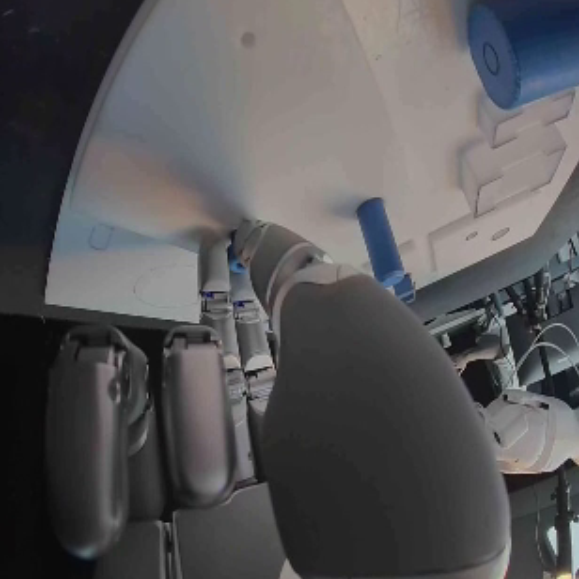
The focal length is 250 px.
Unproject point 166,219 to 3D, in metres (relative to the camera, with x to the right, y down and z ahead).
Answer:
(-0.061, -0.029, 0.118)

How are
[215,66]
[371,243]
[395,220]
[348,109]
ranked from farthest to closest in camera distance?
[395,220] → [371,243] → [348,109] → [215,66]

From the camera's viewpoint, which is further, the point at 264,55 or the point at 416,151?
the point at 416,151

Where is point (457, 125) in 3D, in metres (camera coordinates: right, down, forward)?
(0.086, -0.072, 0.106)

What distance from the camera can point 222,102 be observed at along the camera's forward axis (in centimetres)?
8.1

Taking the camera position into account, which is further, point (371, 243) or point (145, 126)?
point (371, 243)

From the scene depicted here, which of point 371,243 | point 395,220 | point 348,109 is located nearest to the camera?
point 348,109

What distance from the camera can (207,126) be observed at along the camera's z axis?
0.286 ft

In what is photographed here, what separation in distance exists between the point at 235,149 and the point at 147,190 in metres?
0.042

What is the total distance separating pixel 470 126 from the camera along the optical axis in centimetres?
10.7

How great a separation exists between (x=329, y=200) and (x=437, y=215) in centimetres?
9.9

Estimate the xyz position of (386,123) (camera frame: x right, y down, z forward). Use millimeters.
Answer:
(43, -62, 103)

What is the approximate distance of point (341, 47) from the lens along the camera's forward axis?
7.3 cm

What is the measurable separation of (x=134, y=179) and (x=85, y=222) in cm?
3.4

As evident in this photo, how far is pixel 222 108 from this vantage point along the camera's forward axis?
0.273 feet

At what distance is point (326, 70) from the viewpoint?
0.262 feet

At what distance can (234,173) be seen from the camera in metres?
0.109

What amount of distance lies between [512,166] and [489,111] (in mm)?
37

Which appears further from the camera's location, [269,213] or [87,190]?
[269,213]

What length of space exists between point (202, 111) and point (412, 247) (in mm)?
195

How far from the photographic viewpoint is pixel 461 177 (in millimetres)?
143

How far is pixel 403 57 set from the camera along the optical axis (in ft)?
0.253

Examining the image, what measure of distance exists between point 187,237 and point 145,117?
0.064 meters
